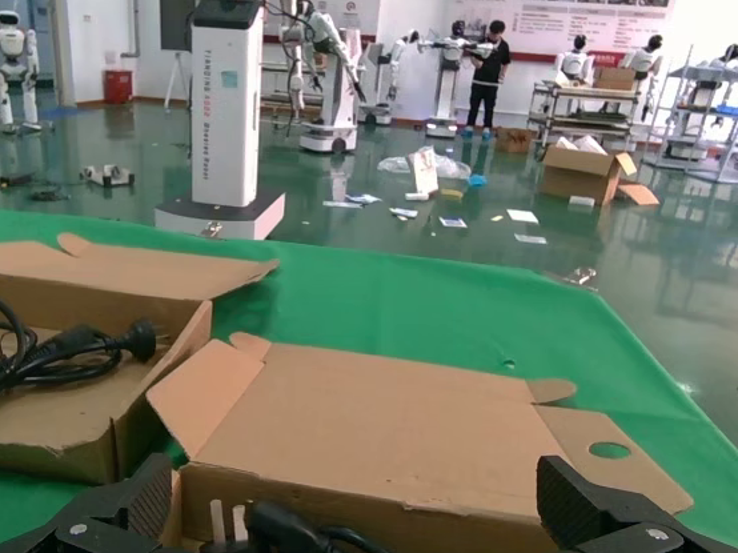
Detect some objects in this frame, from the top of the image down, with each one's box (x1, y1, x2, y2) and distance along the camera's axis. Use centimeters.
1. white humanoid robot: [418, 20, 494, 139]; 647.9 cm
2. white humanoid robot: [360, 29, 420, 125]; 672.0 cm
3. white humanoid robot: [554, 35, 594, 85]; 594.2 cm
4. white humanoid robot: [619, 35, 663, 119]; 560.0 cm
5. metal cart: [643, 48, 738, 184]; 542.6 cm
6. red box: [104, 71, 133, 104]; 664.4 cm
7. metal cart: [528, 81, 639, 151]; 598.2 cm
8. open cardboard box: [540, 145, 658, 205]; 444.9 cm
9. clear plastic bag: [377, 155, 472, 180]; 480.7 cm

